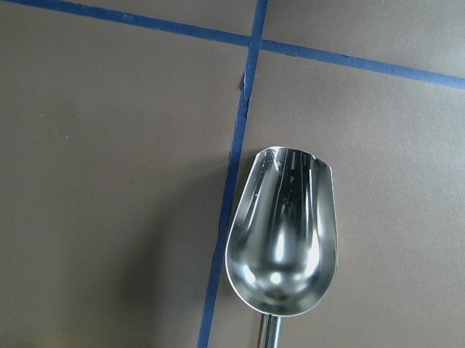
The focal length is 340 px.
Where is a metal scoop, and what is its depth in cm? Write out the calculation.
Pixel: (281, 254)
Edges: (281, 147), (281, 317)
Size in the image = 317 - 147 = 170 px
Physical size ≈ 15.2 cm
Distance from the camera = focal length × physical size / size in the image = 340 × 15.2 / 170 = 30.4 cm
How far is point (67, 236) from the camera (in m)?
0.32
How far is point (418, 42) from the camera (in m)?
0.33
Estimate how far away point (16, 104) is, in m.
0.31
